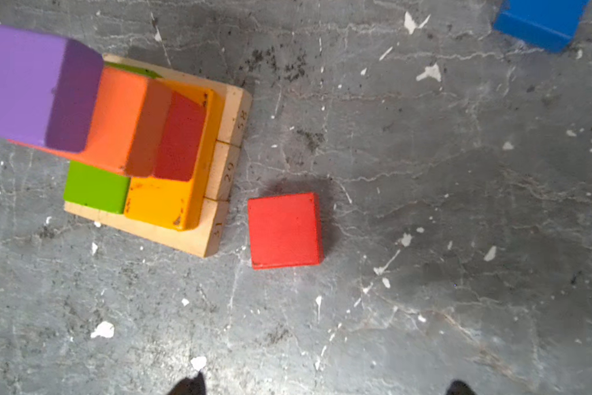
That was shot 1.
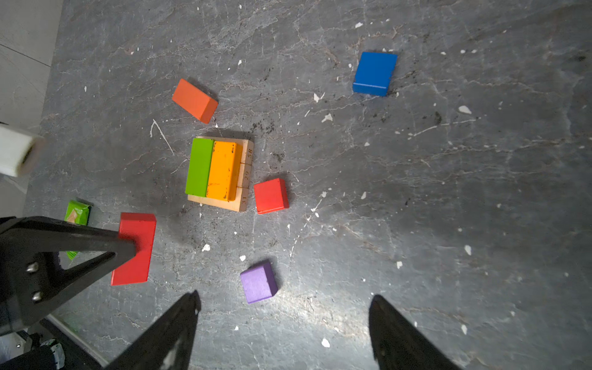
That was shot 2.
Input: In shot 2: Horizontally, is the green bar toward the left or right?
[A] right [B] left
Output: B
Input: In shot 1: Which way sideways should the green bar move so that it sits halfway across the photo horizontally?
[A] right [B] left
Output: A
